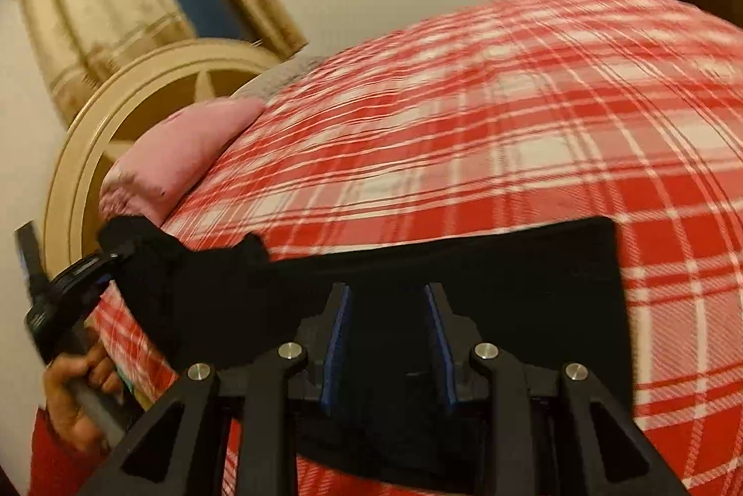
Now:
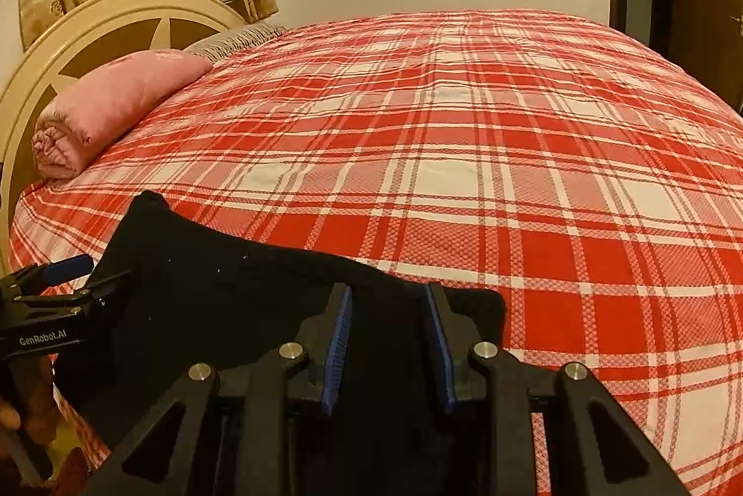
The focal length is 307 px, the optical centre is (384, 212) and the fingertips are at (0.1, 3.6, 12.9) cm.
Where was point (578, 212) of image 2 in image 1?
[651, 158]
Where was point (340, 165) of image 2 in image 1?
[447, 162]
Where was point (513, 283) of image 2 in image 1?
[622, 219]
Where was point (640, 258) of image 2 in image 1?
[705, 183]
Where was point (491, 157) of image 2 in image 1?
[571, 129]
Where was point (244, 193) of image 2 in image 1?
[365, 204]
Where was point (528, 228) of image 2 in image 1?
[619, 177]
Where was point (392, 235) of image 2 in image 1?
[518, 205]
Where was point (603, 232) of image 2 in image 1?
[674, 169]
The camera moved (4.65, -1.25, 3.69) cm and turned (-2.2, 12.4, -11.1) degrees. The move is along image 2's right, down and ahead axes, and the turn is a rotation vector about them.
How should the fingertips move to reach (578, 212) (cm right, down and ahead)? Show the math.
In image 1: (651, 158)
Lens distortion: too large to triangulate
Depth by eye ≈ 17.5 cm
Right of the camera ≈ 12.9 cm
Down from the camera ≈ 0.0 cm
From the fingertips = (right, down, depth) − fingertips = (12.9, 0.0, 17.5) − (0.1, 3.6, 12.9) = (12.8, -3.6, 4.6) cm
Would the fingertips close on that exact spot? no
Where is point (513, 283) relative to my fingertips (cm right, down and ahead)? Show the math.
In image 1: (622, 219)
Lens distortion: too large to triangulate
Depth by eye ≈ 14.8 cm
Right of the camera ≈ 6.8 cm
Down from the camera ≈ 3.7 cm
From the fingertips = (right, down, depth) − fingertips = (6.8, 3.7, 14.8) − (0.1, 3.6, 12.9) = (6.7, 0.1, 1.9) cm
Would the fingertips close on that exact spot? no
